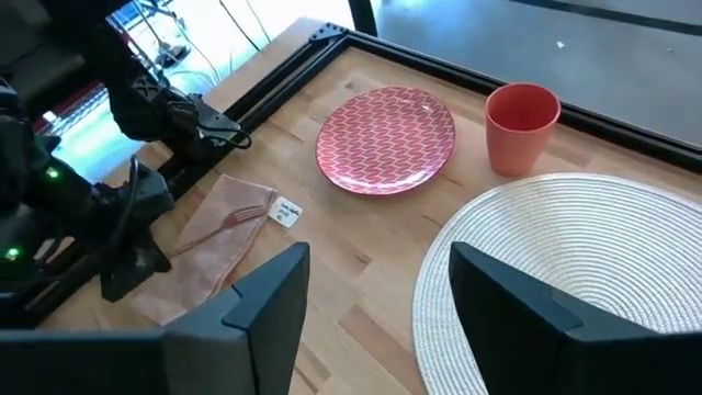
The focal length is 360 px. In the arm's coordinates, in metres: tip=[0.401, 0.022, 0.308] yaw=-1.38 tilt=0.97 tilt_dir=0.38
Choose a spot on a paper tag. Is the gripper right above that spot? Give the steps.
Paper tag: pixel (286, 212)
Spot straight below the gripper: (442, 378)
Offset right in the image ≈ -0.198 m
Offset up in the image ≈ 0.230 m
Image right, in the arm's axes = (cos(yaw), sin(yaw)) = (cos(-1.38), sin(-1.38)) = (0.190, -0.982)
Image up, in the arm's axes = (-sin(yaw), cos(yaw)) = (0.982, 0.190)
Move = offset right · image right + offset up · image up = -0.198 · (0.190, -0.982) + 0.230 · (0.982, 0.190) = (0.188, 0.238) m
New position = tip + move = (0.401, 0.022) + (0.188, 0.238) = (0.589, 0.260) m
Length of the move = √(0.188² + 0.238²) = 0.303 m
Lined up (within 0.02 m)? 0.303 ≥ 0.02, so no
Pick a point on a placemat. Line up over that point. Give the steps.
Placemat: pixel (596, 232)
Spot straight below the gripper: (442, 378)
Offset right in the image ≈ 0.194 m
Offset up in the image ≈ 0.148 m
Image right, in the arm's axes = (cos(yaw), sin(yaw)) = (cos(-1.38), sin(-1.38)) = (0.190, -0.982)
Image up, in the arm's axes = (-sin(yaw), cos(yaw)) = (0.982, 0.190)
Move = offset right · image right + offset up · image up = 0.194 · (0.190, -0.982) + 0.148 · (0.982, 0.190) = (0.182, -0.162) m
New position = tip + move = (0.401, 0.022) + (0.182, -0.162) = (0.583, -0.140) m
Length of the move = √(0.182² + (-0.162)²) = 0.244 m
Lined up before moving (within 0.02 m)? 0.244 ≥ 0.02, so no
